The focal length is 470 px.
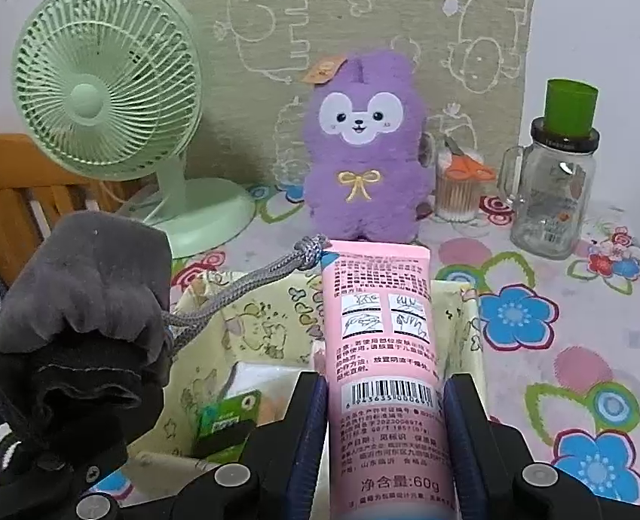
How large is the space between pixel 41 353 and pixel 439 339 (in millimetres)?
274

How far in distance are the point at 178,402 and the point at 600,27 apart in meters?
0.572

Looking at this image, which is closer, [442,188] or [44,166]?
[442,188]

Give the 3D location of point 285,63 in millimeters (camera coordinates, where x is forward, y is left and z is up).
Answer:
(554, 49, 248)

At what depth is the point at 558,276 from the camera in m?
0.437

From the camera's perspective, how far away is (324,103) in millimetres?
497

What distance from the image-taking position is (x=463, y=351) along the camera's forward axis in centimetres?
26.4

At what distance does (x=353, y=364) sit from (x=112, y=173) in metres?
0.424

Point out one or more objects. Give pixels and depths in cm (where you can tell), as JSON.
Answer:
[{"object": "green patterned mat", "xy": [463, 32], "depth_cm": 47.7}, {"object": "pink tube", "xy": [384, 356], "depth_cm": 12.0}, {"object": "glass jar mug", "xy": [553, 191]}, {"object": "fluffy purple plush animal", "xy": [365, 160], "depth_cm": 47.6}, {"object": "mint-green desk fan", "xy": [116, 107], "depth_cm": 38.4}, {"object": "glossy floral cloth", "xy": [600, 379], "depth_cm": 32.6}]

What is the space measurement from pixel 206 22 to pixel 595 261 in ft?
1.843

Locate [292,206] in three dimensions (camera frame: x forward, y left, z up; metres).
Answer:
(0.604, 0.037, 0.070)

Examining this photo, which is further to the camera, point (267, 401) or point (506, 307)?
point (506, 307)

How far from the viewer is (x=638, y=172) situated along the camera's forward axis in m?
0.507

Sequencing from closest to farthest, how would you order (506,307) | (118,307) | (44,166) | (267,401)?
(118,307) → (267,401) → (506,307) → (44,166)

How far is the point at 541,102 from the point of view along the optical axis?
1.639ft

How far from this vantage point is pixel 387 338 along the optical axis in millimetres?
127

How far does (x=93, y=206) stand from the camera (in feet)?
2.552

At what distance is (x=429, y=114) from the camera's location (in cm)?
54.8
